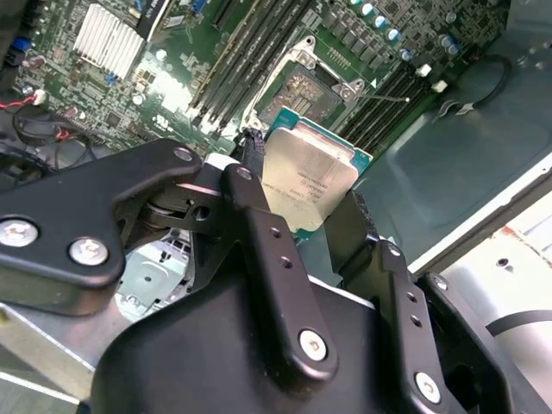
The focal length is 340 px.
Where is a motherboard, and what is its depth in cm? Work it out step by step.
Position in the image: (192, 72)
Edges: (18, 78), (456, 78)
Apparent size = 456 - 18 = 438 px
True size ≈ 38.1 cm
Depth = focal length × true size / apparent size = 340 × 38.1 / 438 = 29.6 cm
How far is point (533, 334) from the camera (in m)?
0.32
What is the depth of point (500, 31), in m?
0.27
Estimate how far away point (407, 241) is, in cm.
23.7
